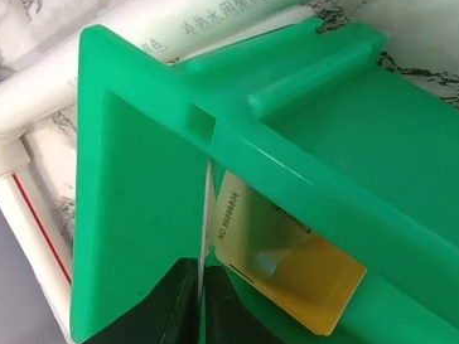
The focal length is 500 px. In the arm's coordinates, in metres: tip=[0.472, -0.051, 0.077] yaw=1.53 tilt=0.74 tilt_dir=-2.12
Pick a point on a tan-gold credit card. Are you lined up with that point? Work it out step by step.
Tan-gold credit card: at (293, 265)
Going straight down, the gripper lands at: (266, 222)
Offset right in the image ≈ 0.013 m
Offset up in the image ≈ -0.013 m
Image right, in the arm's axes = (cos(yaw), sin(yaw)) = (cos(1.53), sin(1.53)) = (0.041, 0.999)
Image up, in the arm's axes = (-sin(yaw), cos(yaw)) = (-0.999, 0.041)
Move = offset right · image right + offset up · image up = 0.013 · (0.041, 0.999) + (-0.013) · (-0.999, 0.041) = (0.014, 0.012) m
Goal = tip + move = (0.472, -0.051) + (0.014, 0.012) = (0.486, -0.039) m
Length of the move = √(0.014² + 0.012²) = 0.018 m
Lined up (within 0.02 m)? 0.018 < 0.02, so yes
